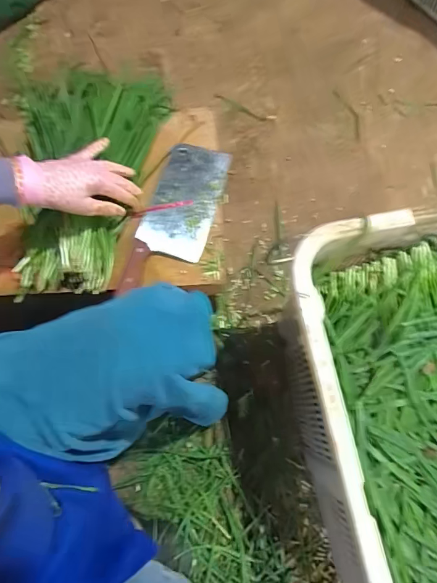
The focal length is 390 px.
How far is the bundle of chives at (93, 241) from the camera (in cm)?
59.7
